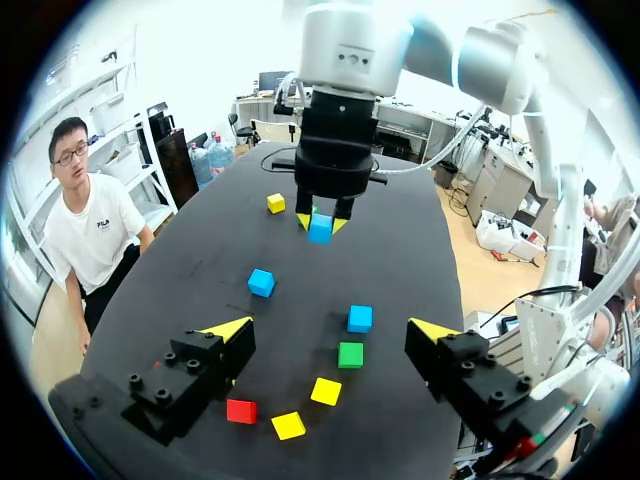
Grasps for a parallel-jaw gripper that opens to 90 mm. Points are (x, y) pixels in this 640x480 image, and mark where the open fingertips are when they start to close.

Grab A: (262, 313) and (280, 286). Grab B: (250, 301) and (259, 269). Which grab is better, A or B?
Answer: B

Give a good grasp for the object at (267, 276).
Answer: [[249, 295], [275, 277]]

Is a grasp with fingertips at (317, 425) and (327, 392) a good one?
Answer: No

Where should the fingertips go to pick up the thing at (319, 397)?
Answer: [[305, 386], [344, 397]]

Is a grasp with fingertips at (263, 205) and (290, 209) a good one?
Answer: Yes

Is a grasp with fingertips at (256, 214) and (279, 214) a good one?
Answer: No

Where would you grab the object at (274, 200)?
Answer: [[265, 210], [287, 203]]

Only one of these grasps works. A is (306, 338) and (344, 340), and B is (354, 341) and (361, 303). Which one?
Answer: B

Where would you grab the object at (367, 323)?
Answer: [[340, 320], [375, 323]]

